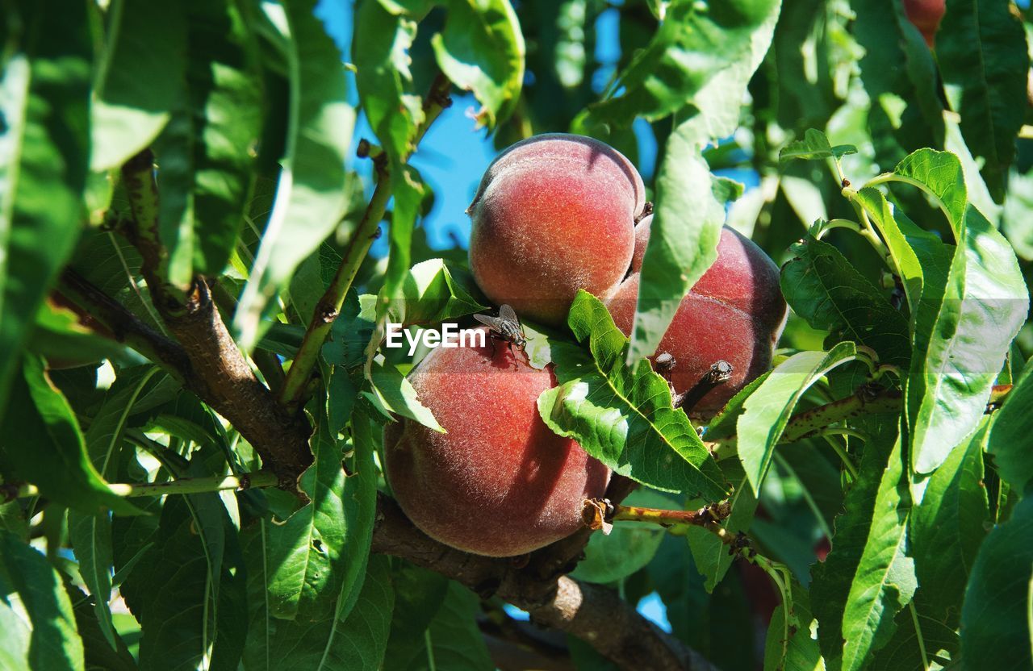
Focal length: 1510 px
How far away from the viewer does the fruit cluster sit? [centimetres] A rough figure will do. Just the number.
50
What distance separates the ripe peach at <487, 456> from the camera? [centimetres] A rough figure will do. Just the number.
49
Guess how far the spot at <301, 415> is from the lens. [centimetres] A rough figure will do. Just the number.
48
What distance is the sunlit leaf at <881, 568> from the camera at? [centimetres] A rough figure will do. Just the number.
44
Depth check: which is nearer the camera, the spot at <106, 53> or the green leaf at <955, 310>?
spot at <106, 53>
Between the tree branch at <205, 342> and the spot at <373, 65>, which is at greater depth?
tree branch at <205, 342>
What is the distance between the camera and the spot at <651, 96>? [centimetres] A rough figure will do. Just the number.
38
